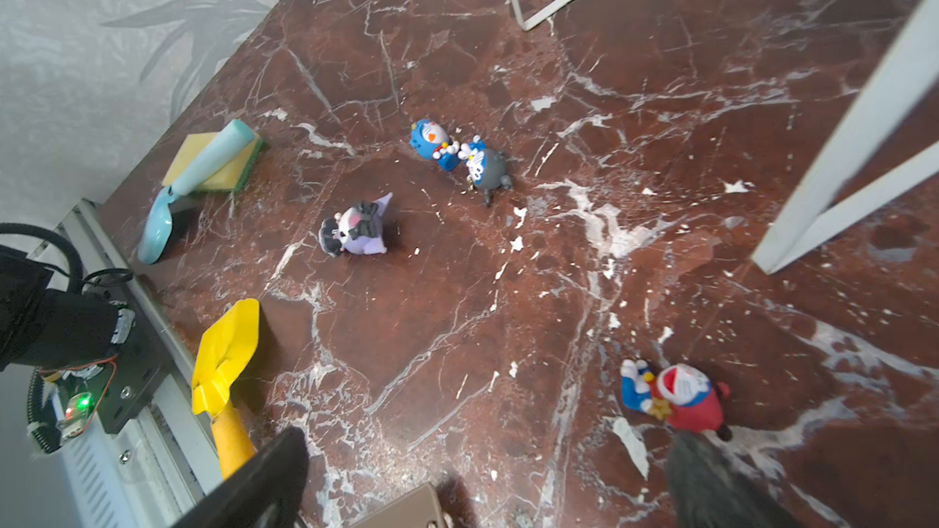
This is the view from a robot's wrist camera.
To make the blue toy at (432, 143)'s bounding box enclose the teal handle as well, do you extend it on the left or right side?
left

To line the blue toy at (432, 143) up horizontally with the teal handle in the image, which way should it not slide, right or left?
right

